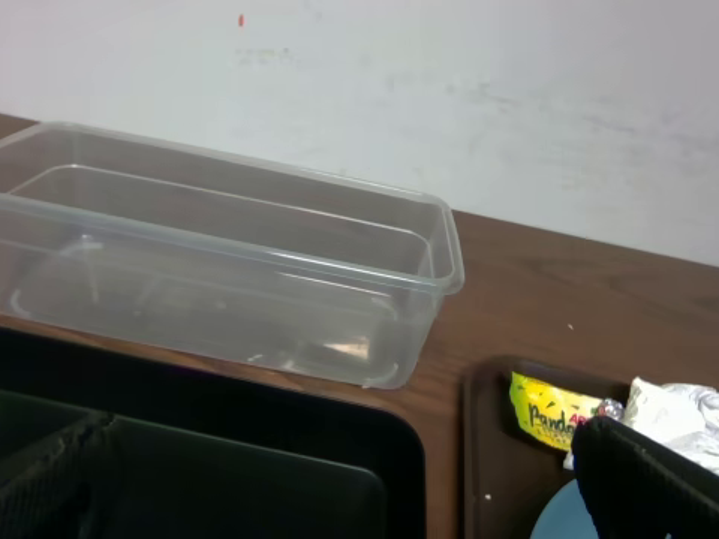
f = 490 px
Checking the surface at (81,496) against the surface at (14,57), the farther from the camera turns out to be the surface at (14,57).
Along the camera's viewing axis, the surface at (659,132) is 55cm out.
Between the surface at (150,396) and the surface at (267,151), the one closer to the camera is the surface at (150,396).
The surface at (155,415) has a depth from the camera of 27cm.
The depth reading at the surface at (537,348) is 41cm.
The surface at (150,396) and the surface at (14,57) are 53cm apart.
